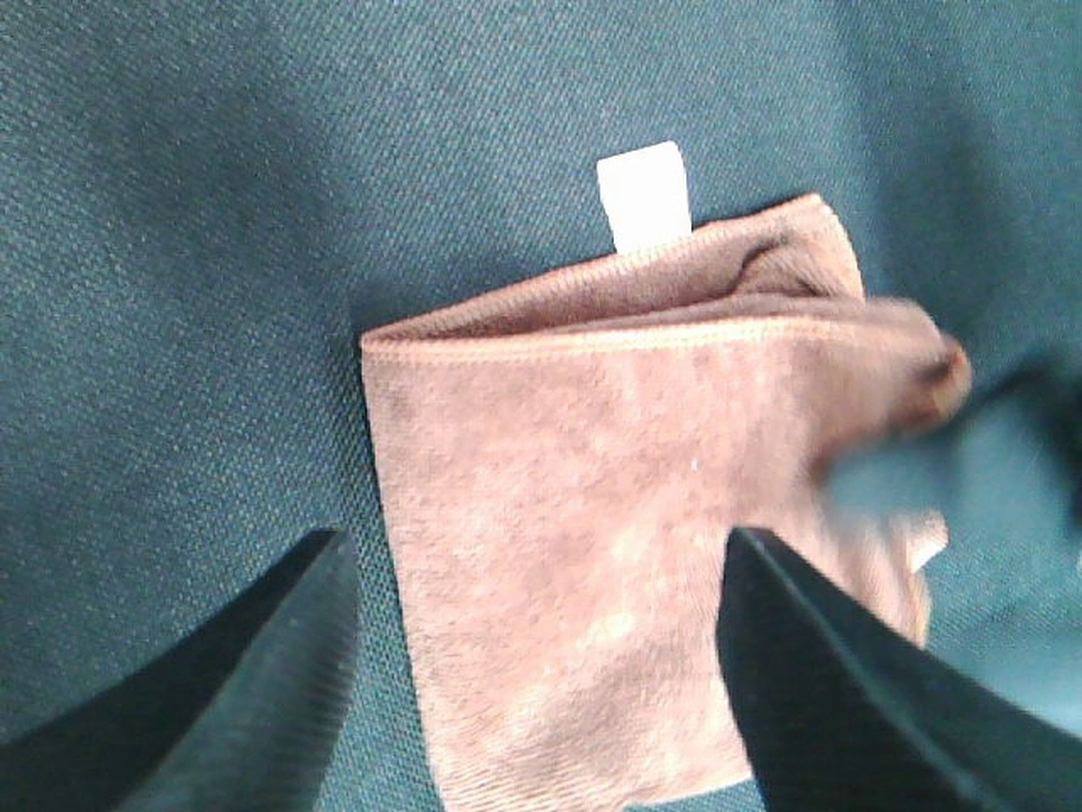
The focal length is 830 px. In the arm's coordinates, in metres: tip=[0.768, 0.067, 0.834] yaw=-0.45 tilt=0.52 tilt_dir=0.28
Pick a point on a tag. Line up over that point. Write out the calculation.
Tag: at (644, 181)
Where the gripper would land: (375, 483)
Gap right in the image ≈ 0.077 m
Gap up in the image ≈ 0.084 m
Image right, in the arm's axes = (cos(yaw), sin(yaw)) = (cos(-0.45), sin(-0.45)) = (0.900, -0.435)
Image up, in the arm's axes = (-sin(yaw), cos(yaw)) = (0.435, 0.900)
Move = gap right · image right + gap up · image up = 0.077 · (0.900, -0.435) + 0.084 · (0.435, 0.900) = (0.106, 0.042) m
Goal = tip + move = (0.768, 0.067) + (0.106, 0.042) = (0.874, 0.109) m
Length of the move = √(0.106² + 0.042²) = 0.114 m
Lined up already (within 0.02 m)? 0.114 ≥ 0.02, so no
